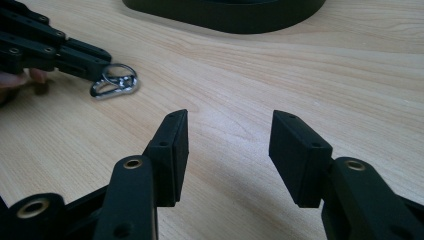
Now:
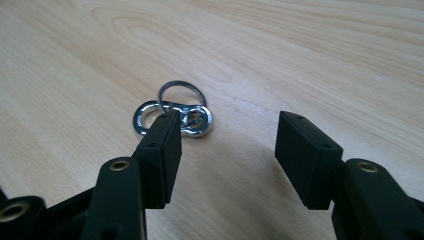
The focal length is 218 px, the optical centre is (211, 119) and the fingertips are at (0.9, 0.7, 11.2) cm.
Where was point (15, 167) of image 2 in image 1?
[20, 188]
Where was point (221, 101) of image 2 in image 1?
[190, 128]
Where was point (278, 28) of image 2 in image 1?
[239, 67]
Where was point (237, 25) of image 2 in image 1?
[207, 66]
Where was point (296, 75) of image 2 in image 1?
[251, 104]
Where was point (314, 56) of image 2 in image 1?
[266, 88]
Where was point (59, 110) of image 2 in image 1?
[60, 140]
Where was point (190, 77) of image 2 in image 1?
[167, 109]
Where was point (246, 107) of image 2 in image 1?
[210, 131]
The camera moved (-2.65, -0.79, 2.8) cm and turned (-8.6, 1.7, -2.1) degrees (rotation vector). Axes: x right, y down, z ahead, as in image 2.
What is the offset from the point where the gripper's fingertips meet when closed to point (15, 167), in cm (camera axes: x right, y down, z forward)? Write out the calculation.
Match in image 1: (20, 188)
Lens distortion: small
Corrected for the turn = (20, 188) rotated by (8.6, -1.7, 2.1) degrees = (13, 148)
Parallax in y = 148 - 167 = -19 px
Pixels from centre = 148 - 119 = 29 px
Depth = (focal length * move down - pixels from centre * move ahead) / parallax = (218 * (-0.79) - 29 * 2.8) / (-19) = (-172.22 - 81.2) / (-19) = -253.42 / (-19) = 13.3 cm
Right of the camera = (x - centre x) * depth / focal length = (15 - 211) * 13.3 / 218 = -12.0 cm
Down from the camera = (y - centre y) * depth / focal length = (167 - 119) * 13.3 / 218 = 2.9 cm
From the fingertips = (right, down, depth) - fingertips = (-12.0, 2.9, 13.3) - (0.9, 0.7, 11.2) = (-12.9, 2.2, 2.1) cm
Between the fingers? no
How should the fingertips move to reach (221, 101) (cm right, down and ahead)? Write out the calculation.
Match in image 1: (190, 128)
Lens distortion: small
Corrected for the turn = (190, 128) rotated by (8.6, -1.7, 2.1) degrees = (184, 94)
Parallax in x = 184 - 221 = -37 px
Pixels from centre = 184 - 211 = -27 px
Depth = (focal length * move right - pixels from centre * move ahead) / parallax = (218 * (-2.65) - (-27) * 2.8) / (-37) = (-577.7 - (-75.6)) / (-37) = -502.1 / (-37) = 13.6 cm
Right of the camera = (x - centre x) * depth / focal length = (221 - 211) * 13.6 / 218 = 0.6 cm
Down from the camera = (y - centre y) * depth / focal length = (101 - 119) * 13.6 / 218 = -1.1 cm
From the fingertips = (right, down, depth) - fingertips = (0.6, -1.1, 13.6) - (0.9, 0.7, 11.2) = (-0.3, -1.8, 2.4) cm
Between the fingers? no
